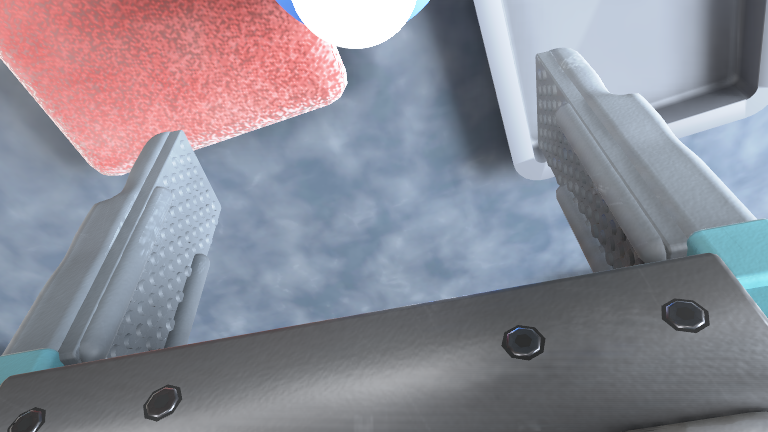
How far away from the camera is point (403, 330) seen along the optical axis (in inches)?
2.60

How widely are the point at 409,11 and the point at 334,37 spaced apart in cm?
2.7

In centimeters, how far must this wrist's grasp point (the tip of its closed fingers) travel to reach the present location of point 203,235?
5.2

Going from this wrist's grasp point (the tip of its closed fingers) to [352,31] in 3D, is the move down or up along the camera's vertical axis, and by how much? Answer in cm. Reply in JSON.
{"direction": "up", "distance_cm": 4.0}

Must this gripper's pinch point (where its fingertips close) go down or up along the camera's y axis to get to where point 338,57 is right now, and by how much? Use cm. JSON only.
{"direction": "up", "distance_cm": 9.2}

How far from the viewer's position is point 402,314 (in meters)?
0.068

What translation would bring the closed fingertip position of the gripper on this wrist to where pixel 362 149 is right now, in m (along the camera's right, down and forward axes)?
(-0.013, -0.035, 0.318)

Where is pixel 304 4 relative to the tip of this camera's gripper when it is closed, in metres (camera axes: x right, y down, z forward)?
(-0.021, -0.046, 0.025)

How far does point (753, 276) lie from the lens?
72 millimetres

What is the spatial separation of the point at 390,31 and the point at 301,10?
0.030 m

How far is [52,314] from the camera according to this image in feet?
0.317

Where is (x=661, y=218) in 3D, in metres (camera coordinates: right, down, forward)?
(0.044, 0.000, 0.086)

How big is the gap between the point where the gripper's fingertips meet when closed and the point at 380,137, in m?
0.315

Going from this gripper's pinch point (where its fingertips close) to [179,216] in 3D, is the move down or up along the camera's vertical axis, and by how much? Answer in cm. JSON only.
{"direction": "down", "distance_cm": 2.2}

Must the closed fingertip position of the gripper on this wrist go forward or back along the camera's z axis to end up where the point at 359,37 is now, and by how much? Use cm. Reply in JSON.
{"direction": "forward", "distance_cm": 3.2}

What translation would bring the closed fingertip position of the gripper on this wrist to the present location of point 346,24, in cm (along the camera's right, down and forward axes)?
(-0.7, -4.2, 2.9)

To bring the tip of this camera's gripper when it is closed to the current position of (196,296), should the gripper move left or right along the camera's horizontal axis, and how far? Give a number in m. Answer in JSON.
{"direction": "left", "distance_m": 0.040}

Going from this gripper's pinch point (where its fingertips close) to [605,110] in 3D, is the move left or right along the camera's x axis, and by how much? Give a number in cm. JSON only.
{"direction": "right", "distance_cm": 5.0}

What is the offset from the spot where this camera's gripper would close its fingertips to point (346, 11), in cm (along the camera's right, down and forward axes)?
(-0.7, -4.5, 2.7)
